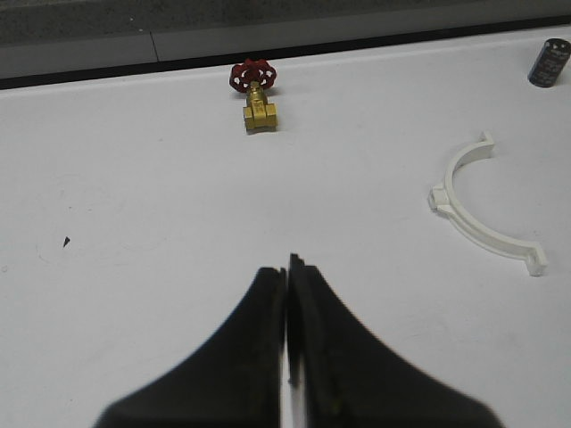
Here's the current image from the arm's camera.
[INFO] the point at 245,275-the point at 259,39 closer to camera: The point at 245,275.
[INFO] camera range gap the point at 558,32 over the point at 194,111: 0.083 meters.
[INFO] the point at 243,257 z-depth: 0.374 meters.
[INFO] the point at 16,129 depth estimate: 0.472 meters.
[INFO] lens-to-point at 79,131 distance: 0.470 meters.
